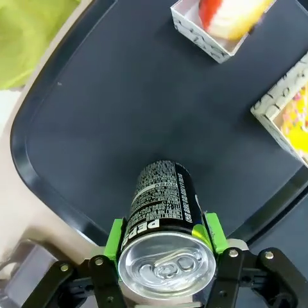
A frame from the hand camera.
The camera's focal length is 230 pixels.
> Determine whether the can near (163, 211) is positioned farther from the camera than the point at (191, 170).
no
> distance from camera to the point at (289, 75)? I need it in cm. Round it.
It's about 17 cm away.
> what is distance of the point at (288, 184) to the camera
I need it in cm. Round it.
Looks like 21 cm.
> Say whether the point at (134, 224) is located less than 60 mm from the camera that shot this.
no
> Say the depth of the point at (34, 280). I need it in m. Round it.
The point at (34, 280) sits about 0.30 m away.
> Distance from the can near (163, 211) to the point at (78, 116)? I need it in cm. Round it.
roughly 13 cm
